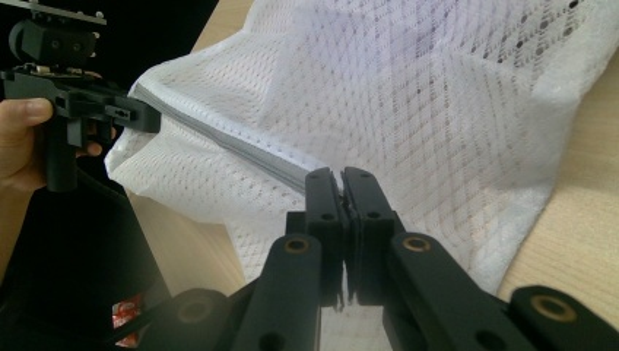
[request] Tell me by how much the spot at pixel 140,176 is farther from the camera than the spot at pixel 537,227. Measure in centimeters. Just the number.
[reply] 8.8
[request] Estimate depth: the spot at pixel 262,186. Measure in centimeters. Just the number.
[reply] 17.5
[request] I'm trying to tell which is farther from the camera, the spot at pixel 526,223 or the spot at pixel 31,88.
[reply] spot at pixel 31,88
[request] How far away from the viewer does the spot at pixel 494,176 sit in centimeters? Just the number.
[reply] 13.8
[request] Tell me the distance between the spot at pixel 537,227 and the spot at pixel 31,88. Measure in centimeters. Just the number.
[reply] 29.5
[request] At what distance from the camera does the spot at pixel 137,155 appear in centimeters? Just the number.
[reply] 22.3
[request] Please determine how far apart the spot at pixel 494,176 and the spot at pixel 262,186 are. Measure in centimeters. Just the number.
[reply] 11.3
[request] What's the distance between the spot at pixel 140,176 and the spot at pixel 526,223 in centimeters? Just the number.
[reply] 22.2
